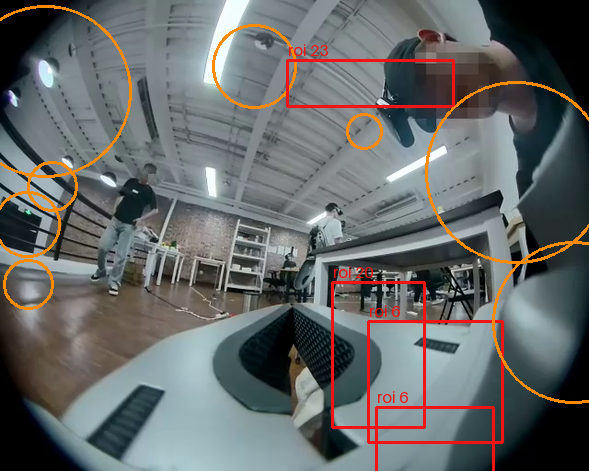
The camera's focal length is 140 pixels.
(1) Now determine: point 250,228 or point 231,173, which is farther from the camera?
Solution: point 250,228
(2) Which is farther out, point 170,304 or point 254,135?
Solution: point 254,135
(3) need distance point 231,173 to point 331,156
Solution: ~267 centimeters
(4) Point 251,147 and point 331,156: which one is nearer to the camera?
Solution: point 251,147
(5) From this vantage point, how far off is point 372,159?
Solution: ~263 centimeters
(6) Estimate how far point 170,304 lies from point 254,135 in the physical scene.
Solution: ~289 centimeters
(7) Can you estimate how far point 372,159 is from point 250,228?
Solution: ~373 centimeters
